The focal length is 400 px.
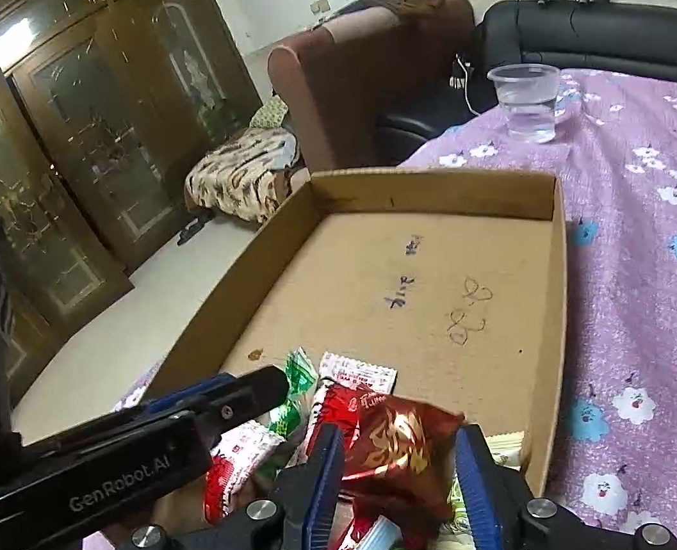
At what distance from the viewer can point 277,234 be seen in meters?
0.31

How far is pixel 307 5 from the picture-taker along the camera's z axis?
2.19m

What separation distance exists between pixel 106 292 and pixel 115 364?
79.8 cm

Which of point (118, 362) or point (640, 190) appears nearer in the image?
point (640, 190)

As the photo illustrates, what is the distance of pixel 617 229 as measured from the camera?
0.684ft

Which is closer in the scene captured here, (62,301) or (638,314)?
(638,314)

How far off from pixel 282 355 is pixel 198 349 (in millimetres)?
57

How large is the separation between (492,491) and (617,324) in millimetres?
142

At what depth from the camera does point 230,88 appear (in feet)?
9.68

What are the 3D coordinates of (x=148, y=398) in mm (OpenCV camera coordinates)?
(-115, 68, 206)

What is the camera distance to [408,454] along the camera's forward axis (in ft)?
0.43

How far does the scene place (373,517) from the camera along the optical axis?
124 mm

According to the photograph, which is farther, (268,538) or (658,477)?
(658,477)

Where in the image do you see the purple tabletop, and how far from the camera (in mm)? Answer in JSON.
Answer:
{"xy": [674, 290], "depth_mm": 170}

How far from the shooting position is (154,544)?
2.36 inches

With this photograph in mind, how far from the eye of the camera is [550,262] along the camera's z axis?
0.22 m

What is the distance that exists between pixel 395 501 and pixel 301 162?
5.108 feet

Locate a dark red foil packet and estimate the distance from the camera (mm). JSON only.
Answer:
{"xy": [405, 456], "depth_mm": 130}

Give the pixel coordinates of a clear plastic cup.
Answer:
[527, 101]

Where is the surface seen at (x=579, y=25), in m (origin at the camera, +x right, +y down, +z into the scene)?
(0.793, -0.945, 1.008)
